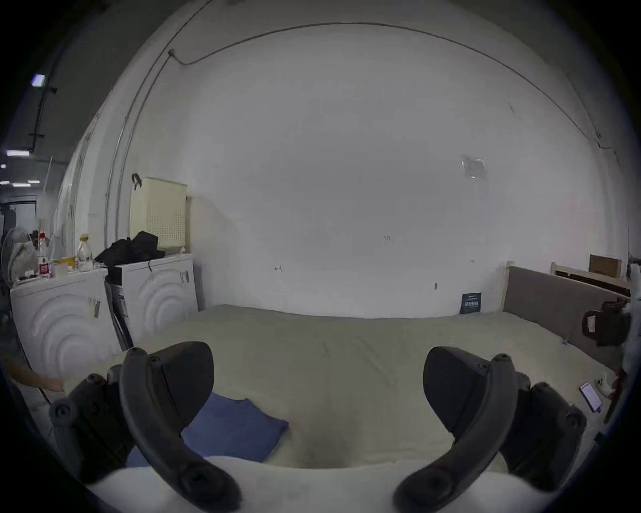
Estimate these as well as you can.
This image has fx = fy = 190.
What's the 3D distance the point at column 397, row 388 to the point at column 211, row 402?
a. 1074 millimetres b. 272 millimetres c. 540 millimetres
c
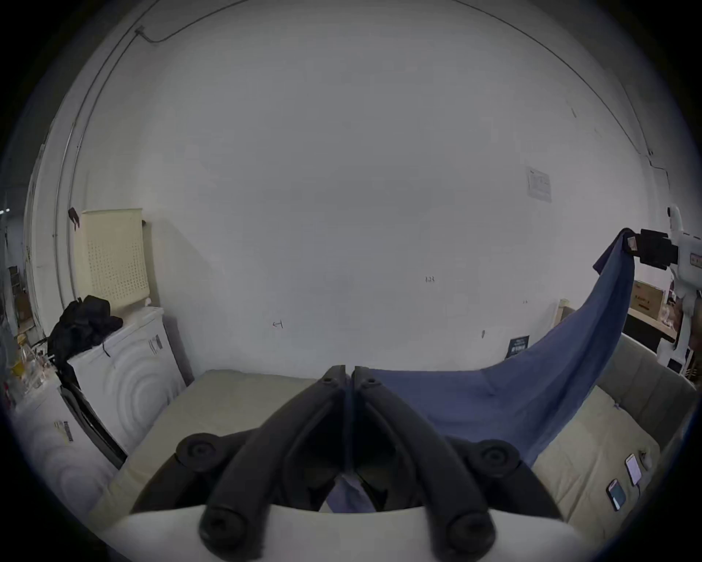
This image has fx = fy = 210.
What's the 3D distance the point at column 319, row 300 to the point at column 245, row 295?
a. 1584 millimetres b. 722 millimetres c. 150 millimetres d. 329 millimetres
d
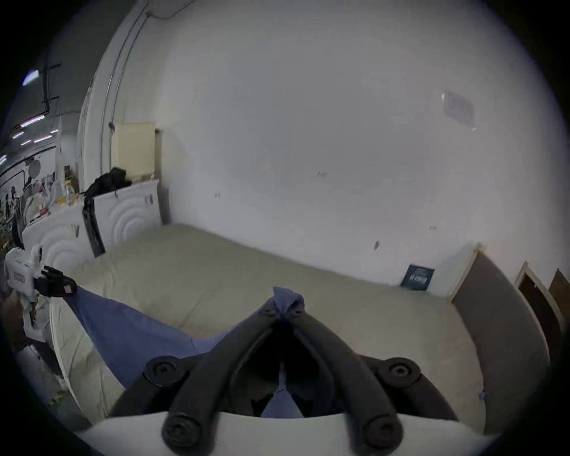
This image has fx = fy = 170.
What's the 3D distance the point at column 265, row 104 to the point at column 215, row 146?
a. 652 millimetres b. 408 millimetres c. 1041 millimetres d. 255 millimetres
b
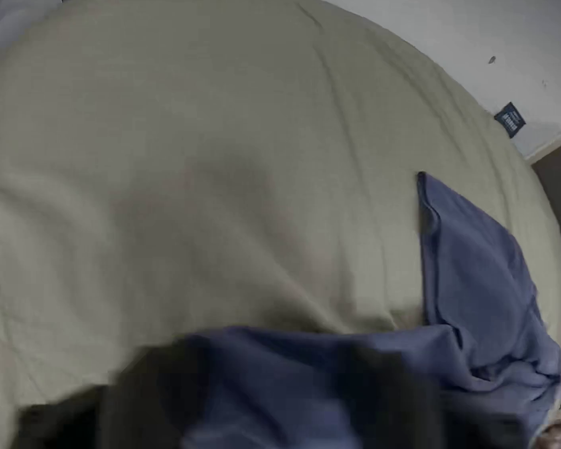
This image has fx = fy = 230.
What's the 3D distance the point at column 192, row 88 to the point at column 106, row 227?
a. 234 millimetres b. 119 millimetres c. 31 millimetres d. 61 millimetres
b
